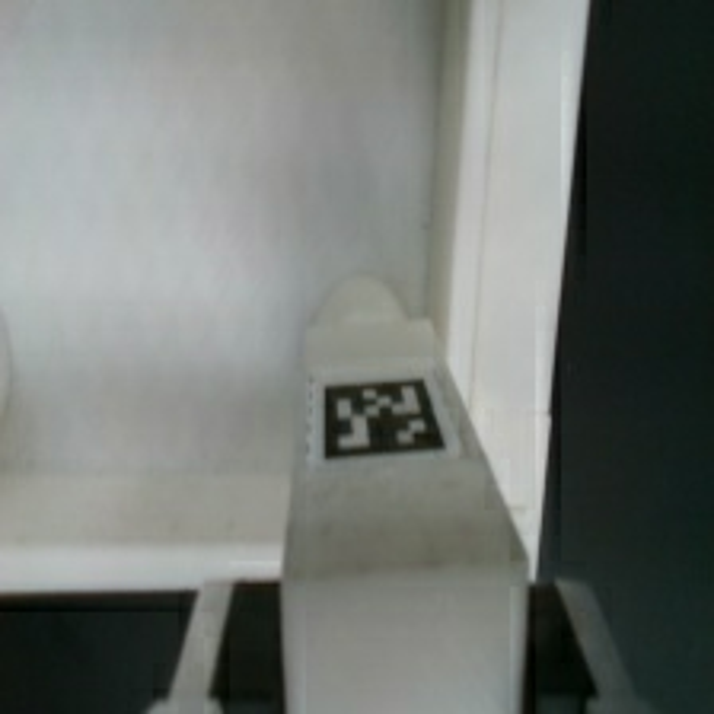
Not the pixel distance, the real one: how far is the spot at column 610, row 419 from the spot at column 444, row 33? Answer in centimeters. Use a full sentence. A string stretched from the spot at column 610, row 419 to the spot at column 444, row 33 would measure 9.0 cm.
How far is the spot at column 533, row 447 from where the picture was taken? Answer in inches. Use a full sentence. The depth of the spot at column 533, row 447 is 5.2 in.
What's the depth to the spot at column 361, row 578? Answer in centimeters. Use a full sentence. The spot at column 361, row 578 is at a depth of 6.1 cm.
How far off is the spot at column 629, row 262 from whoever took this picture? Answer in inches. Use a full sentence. From the viewpoint of this photo, the spot at column 629, row 262 is 6.2 in away.
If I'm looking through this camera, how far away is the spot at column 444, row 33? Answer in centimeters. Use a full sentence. From where the picture was taken, the spot at column 444, row 33 is about 13.3 cm away.
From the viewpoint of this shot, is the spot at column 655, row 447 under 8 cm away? no
